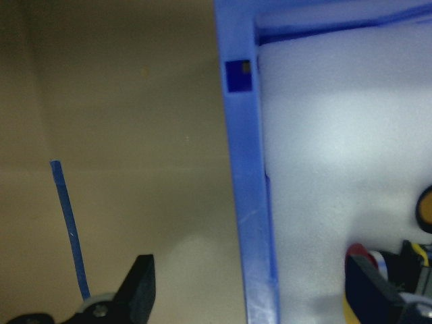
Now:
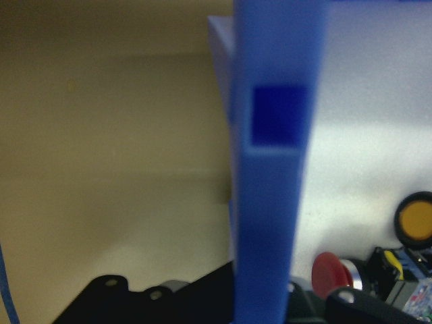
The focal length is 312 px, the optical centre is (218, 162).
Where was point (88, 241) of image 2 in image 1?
[163, 232]
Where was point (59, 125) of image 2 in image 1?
[134, 112]
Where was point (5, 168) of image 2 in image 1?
[83, 159]
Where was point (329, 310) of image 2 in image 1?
on the gripper
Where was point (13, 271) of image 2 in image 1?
[91, 261]
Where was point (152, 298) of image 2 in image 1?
on the gripper
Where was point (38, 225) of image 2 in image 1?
[115, 215]
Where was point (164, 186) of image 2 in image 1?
hidden
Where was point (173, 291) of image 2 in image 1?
on the gripper
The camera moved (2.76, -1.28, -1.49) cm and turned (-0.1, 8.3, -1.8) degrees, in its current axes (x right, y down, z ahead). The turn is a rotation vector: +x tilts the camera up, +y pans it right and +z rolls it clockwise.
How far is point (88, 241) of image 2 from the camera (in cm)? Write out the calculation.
Same point in image 1: (163, 232)
Lens distortion: small
Without the rotation = (163, 232) rotated by (0.1, -8.3, 1.8) degrees = (113, 232)
Shift in x = 113 - 88 = 25 px
Pixels from centre = 113 - 218 = -105 px
Depth = (focal length * move right - pixels from centre * move ahead) / shift = (312 * 2.76 - (-105) * (-1.49)) / 25 = (861.12 - 156.45) / 25 = 704.67 / 25 = 28.2 cm
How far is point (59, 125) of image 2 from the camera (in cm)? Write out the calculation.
Same point in image 1: (134, 112)
Lens distortion: small
Without the rotation = (134, 112) rotated by (0.1, -8.3, 1.8) degrees = (85, 105)
Shift in x = 85 - 59 = 26 px
Pixels from centre = 85 - 218 = -133 px
Depth = (focal length * move right - pixels from centre * move ahead) / shift = (312 * 2.76 - (-133) * (-1.49)) / 26 = (861.12 - 198.17) / 26 = 662.95 / 26 = 25.5 cm
